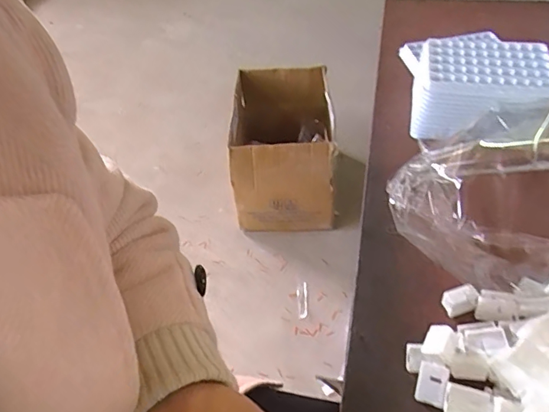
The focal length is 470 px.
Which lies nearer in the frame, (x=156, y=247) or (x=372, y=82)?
(x=156, y=247)

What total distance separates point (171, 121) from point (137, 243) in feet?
5.141

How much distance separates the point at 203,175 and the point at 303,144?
54.7 cm

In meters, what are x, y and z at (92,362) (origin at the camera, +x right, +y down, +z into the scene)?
(-0.089, 0.077, 0.232)

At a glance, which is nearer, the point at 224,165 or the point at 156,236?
the point at 156,236

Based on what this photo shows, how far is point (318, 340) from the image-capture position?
1158mm

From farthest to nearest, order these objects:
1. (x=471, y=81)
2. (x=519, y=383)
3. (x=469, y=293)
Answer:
(x=471, y=81), (x=469, y=293), (x=519, y=383)

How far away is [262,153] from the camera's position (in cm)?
120.1

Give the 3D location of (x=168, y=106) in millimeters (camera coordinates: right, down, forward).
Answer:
(-438, -411, 1947)

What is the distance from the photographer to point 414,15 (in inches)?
28.10

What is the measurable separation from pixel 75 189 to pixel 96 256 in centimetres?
3.8

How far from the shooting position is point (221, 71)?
1929 mm

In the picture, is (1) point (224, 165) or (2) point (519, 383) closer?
(2) point (519, 383)

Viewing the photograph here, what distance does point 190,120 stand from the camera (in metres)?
1.821

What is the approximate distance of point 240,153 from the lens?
118.8 cm

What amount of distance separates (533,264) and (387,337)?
136mm

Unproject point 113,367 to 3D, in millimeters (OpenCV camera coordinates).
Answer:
(-83, 83, 243)

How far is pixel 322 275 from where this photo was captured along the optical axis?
1.244 metres

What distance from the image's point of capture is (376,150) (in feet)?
1.682

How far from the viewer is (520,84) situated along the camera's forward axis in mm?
468

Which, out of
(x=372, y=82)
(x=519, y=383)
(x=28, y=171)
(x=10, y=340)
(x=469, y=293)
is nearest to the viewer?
(x=10, y=340)

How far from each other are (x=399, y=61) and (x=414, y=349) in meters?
0.421

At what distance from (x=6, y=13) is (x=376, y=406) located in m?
0.335
